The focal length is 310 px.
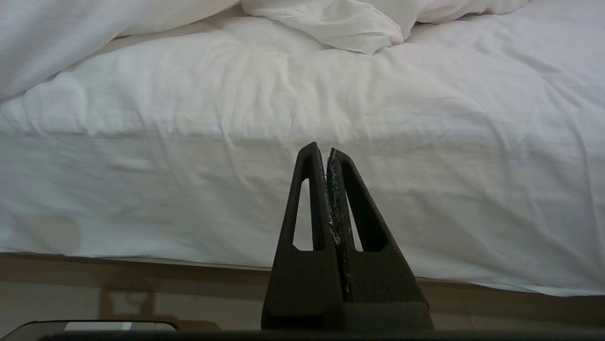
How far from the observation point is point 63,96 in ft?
1.150

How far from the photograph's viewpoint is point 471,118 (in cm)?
30.3

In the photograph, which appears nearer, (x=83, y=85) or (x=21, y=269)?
(x=83, y=85)

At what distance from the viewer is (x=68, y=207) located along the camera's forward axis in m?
0.416

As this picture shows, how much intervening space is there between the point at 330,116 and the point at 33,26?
0.347 m

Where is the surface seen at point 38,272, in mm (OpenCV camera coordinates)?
(-666, 255, 755)

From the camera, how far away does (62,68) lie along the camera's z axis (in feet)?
1.174

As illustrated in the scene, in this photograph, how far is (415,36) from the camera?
424mm

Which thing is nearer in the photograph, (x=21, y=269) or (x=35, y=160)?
(x=35, y=160)

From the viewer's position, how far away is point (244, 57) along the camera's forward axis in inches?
14.71

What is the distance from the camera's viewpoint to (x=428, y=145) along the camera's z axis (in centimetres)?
31.1

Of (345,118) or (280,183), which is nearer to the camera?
(345,118)

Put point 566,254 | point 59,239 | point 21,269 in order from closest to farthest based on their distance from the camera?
point 566,254, point 59,239, point 21,269

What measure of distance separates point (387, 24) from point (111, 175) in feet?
1.266

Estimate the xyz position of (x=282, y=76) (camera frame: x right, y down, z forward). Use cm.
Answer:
(-2.6, -10.8, 35.2)

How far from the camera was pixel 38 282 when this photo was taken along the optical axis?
0.746m

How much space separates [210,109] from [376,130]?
180mm

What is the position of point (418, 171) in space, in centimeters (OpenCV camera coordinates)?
(11.9, 0.1, 32.2)

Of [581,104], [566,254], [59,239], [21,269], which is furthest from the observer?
[21,269]

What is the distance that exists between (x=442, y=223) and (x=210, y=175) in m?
0.273

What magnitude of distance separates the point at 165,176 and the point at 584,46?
548mm

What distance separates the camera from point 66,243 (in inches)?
17.64

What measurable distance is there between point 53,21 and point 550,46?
0.601 m
